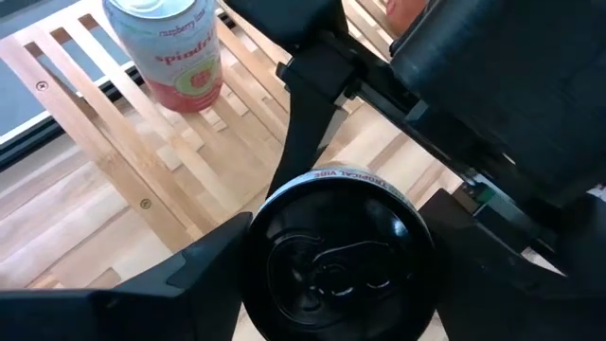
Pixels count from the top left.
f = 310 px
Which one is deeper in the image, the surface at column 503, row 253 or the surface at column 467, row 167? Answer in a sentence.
Between the surface at column 467, row 167 and the surface at column 503, row 253, the one lying at greater depth is the surface at column 467, row 167.
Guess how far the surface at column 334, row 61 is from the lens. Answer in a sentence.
Measured from the camera, the surface at column 334, row 61 is 12.0 centimeters away.
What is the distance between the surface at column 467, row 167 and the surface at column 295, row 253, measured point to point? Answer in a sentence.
The 3D distance between the surface at column 467, row 167 and the surface at column 295, row 253 comes to 8.4 centimeters.
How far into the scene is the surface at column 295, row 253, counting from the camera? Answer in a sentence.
The surface at column 295, row 253 lies at roughly 8.7 centimeters from the camera.
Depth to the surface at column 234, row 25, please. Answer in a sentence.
In camera coordinates, the surface at column 234, row 25 has a depth of 32.5 centimeters.
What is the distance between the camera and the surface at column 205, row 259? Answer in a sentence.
The camera sees the surface at column 205, row 259 at a depth of 7.0 centimeters.
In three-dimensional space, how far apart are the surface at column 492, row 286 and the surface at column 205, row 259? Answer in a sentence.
As the crow flies, the surface at column 492, row 286 to the surface at column 205, row 259 is 6.4 centimeters.
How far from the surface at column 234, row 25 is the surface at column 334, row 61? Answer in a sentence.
Measured point to point, the surface at column 334, row 61 and the surface at column 234, row 25 are 25.1 centimeters apart.
